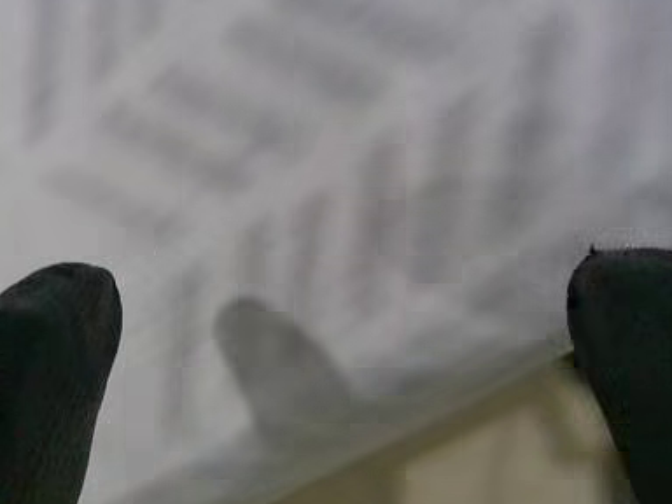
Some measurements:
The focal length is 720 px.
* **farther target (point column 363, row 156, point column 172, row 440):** point column 172, row 440
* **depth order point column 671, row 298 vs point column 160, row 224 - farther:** point column 160, row 224
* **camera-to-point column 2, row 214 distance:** 0.14 m
